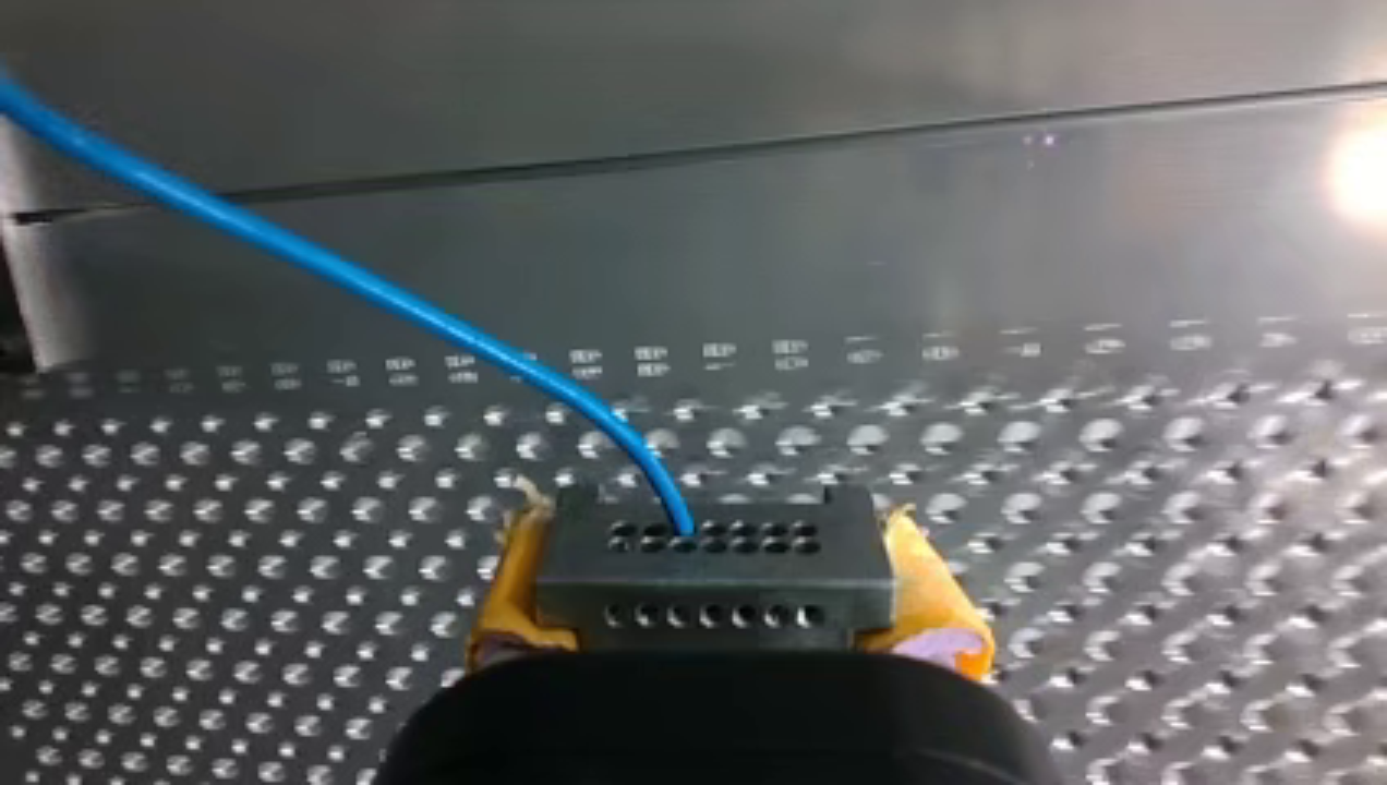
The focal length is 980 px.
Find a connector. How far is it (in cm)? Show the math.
Position in the image: (714, 554)
Opposite edges: (538, 567), (888, 567)
Apparent size = 888 − 538 = 350 px
Physical size ≈ 4.1 cm
Depth = focal length × physical size ÷ apparent size = 980 × 4.1 ÷ 350 = 11.5 cm
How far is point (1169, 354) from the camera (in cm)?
24.8
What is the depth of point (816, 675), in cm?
8.3
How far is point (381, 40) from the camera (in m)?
0.274
